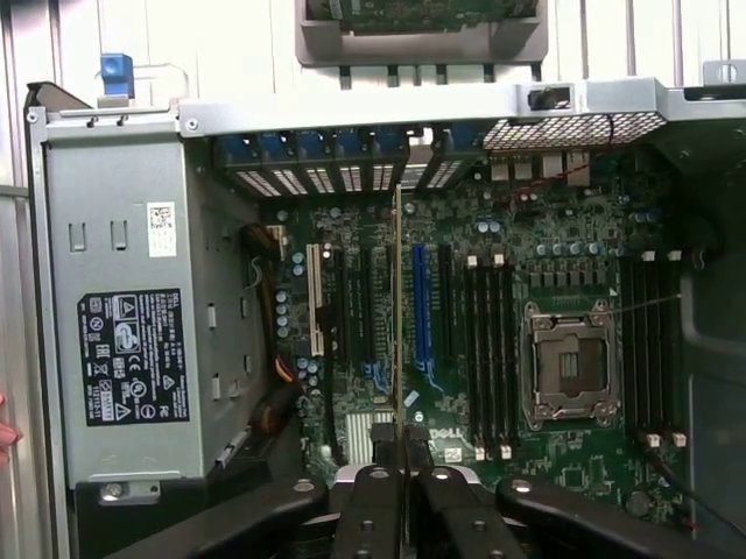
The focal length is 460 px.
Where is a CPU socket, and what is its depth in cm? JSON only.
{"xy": [568, 352], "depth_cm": 36.1}
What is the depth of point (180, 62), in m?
0.378
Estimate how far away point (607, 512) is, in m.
0.087
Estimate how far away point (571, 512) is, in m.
0.087
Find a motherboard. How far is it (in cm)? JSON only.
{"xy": [532, 285], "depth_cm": 35.7}
